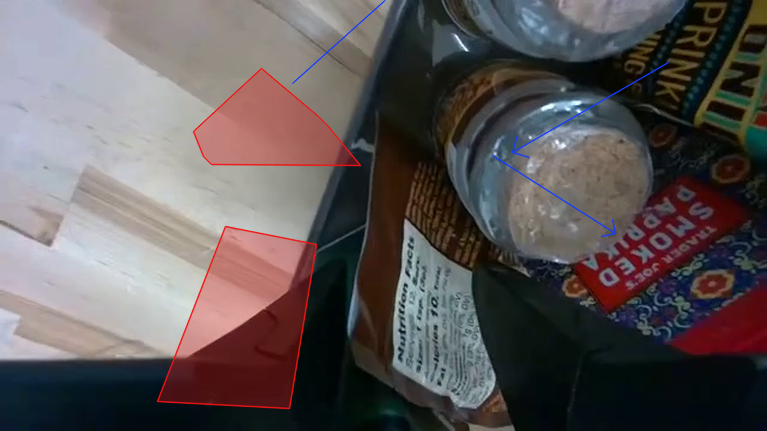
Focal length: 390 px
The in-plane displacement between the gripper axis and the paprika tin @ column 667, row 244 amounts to 5 cm right and 2 cm up.
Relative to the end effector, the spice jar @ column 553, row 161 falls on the right.
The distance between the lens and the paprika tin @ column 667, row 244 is 9 cm.
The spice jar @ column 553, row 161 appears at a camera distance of 7 cm.
